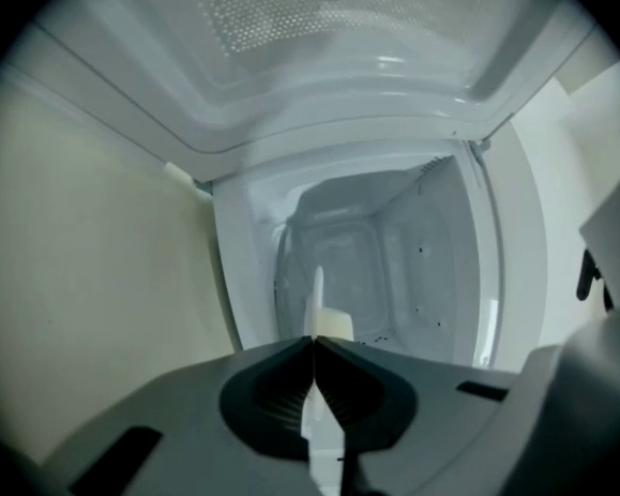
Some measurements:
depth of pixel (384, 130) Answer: 84 millimetres from the camera.
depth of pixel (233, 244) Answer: 113 millimetres from the camera.
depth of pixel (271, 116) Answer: 69 millimetres from the camera.
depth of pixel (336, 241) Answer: 345 millimetres from the camera.
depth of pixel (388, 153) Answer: 103 millimetres from the camera.
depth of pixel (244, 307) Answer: 114 millimetres from the camera.
